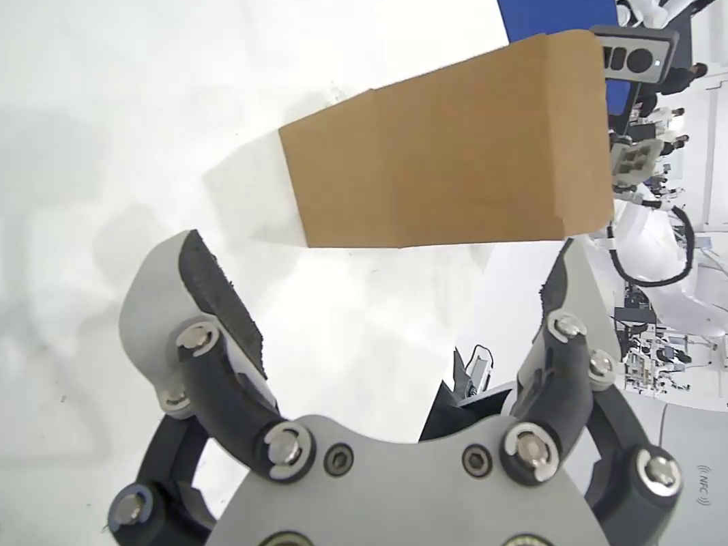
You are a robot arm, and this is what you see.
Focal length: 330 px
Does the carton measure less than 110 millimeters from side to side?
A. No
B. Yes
B. Yes
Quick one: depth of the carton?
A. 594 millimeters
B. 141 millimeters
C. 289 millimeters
B. 141 millimeters
